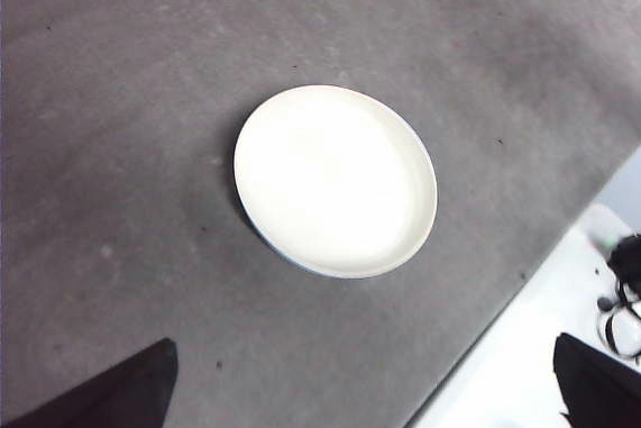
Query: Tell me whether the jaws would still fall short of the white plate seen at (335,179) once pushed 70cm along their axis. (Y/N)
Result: N
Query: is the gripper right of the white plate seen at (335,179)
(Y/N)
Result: Y
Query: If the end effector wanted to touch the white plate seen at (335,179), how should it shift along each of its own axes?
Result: left: 3.4cm, down: 6.2cm, forward: 39.1cm
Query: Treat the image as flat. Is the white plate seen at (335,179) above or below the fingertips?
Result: above
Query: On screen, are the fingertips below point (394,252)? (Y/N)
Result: Y
